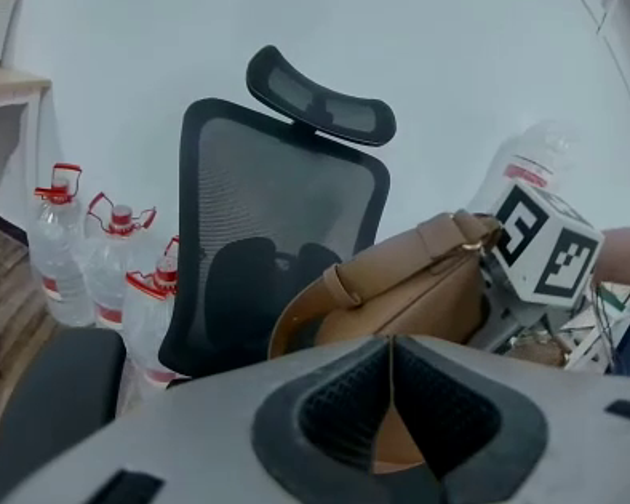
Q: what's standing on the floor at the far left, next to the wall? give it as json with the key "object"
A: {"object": "large clear plastic bottles with red caps and handles"}
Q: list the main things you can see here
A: office chair, brown bag, plastic bottles, marker cube, gripper
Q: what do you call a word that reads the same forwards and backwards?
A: it's called a palindrome, like "level".
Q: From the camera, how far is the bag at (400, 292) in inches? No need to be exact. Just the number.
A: 7
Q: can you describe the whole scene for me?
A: a gripper with dark ridged fingers is reaching toward a brown leather-look bag, with a black mesh office chair behind it. big clear bottles with red caps stand by a pale wall on the left, and a white cube with black and white marker patterns is on the right. part of a wooden-looking floor shows at the left edge.
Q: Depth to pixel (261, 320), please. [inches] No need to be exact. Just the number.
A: 21
